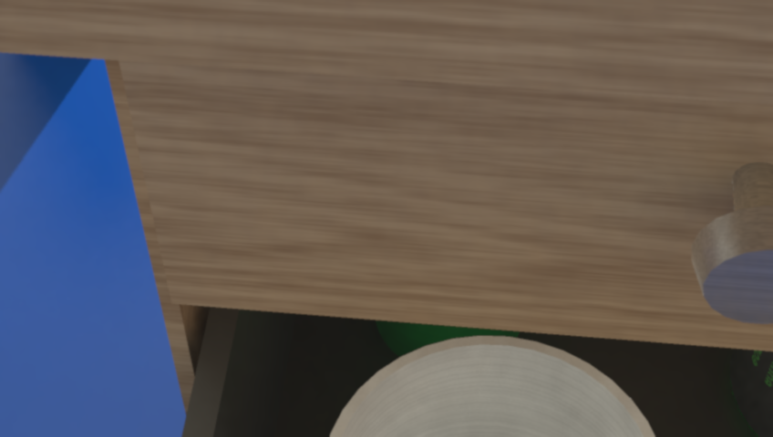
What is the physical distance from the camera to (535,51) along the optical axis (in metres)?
0.20

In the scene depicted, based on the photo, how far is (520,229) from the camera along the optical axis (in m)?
0.31

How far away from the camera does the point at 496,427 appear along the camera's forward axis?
43.2 centimetres

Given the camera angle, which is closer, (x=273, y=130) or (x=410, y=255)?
(x=273, y=130)

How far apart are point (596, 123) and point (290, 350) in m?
0.23

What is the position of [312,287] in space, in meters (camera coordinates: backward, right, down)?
(-0.333, -0.018, 0.016)

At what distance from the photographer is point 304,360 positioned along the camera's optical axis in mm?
489

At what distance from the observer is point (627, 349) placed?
0.49m

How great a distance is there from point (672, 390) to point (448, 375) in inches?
4.29

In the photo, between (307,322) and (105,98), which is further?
(105,98)

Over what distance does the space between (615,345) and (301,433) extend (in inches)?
4.50

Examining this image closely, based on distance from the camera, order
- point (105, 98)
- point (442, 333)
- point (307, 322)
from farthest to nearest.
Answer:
point (105, 98) > point (307, 322) > point (442, 333)

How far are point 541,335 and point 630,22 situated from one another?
1.016 ft

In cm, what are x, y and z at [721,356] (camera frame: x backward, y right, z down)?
(-48.9, 11.6, 4.8)

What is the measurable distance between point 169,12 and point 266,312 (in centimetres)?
23.8

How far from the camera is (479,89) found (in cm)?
27.5

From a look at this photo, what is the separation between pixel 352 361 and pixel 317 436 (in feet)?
0.10

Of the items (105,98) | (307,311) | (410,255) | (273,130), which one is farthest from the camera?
(105,98)

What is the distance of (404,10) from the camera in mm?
196

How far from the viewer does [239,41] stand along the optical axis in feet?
0.67

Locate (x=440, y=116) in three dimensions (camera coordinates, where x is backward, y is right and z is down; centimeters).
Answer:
(-28.2, 1.1, -2.1)

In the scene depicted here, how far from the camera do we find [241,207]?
312 millimetres

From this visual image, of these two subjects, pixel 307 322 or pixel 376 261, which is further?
pixel 307 322
